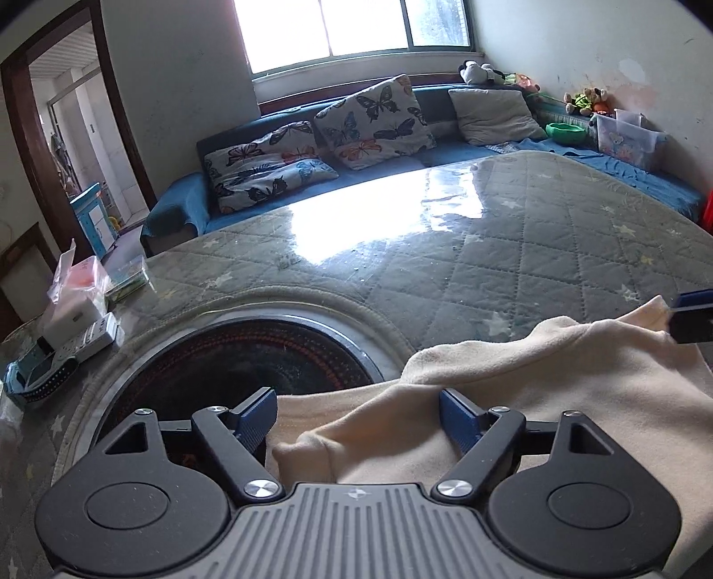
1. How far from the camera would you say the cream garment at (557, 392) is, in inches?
Somewhere near 5.4 in.
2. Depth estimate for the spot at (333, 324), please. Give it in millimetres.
It's roughly 242 mm from the lens.
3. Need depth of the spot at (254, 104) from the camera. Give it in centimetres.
Roughly 157.1 cm.
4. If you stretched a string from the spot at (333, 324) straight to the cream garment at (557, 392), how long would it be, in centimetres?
It's about 15.9 cm.
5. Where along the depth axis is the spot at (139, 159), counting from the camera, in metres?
The camera is 1.491 m from the spot at (139, 159).
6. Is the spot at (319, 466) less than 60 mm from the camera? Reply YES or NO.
NO
